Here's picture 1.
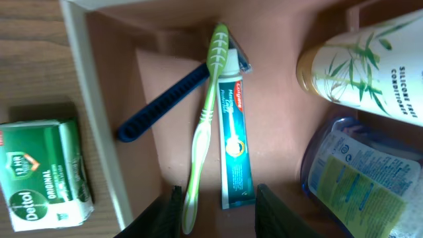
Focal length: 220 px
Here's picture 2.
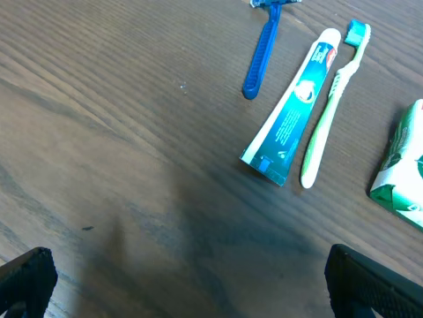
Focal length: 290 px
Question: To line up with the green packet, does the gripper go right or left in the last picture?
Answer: Right

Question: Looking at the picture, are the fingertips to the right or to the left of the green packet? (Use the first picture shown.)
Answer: Right

